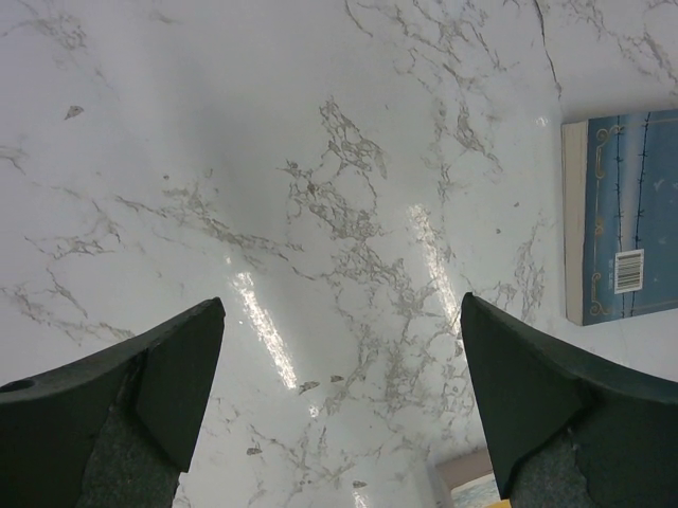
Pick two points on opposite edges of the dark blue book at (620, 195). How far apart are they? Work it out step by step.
Actual span ≈ 14.3 cm
Opposite edges: (620, 115), (620, 318)
Apparent span = 318 − 115 = 203 px
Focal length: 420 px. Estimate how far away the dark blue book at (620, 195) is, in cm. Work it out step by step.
Depth = focal length × actual span ÷ apparent span = 420 × 14.3 ÷ 203 = 29.6 cm
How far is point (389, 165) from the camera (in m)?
0.276
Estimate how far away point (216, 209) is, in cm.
26.4
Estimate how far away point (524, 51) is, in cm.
27.5
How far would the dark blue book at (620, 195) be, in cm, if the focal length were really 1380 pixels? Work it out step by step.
Depth = focal length × actual span ÷ apparent span = 1380 × 14.3 ÷ 203 = 97.2 cm
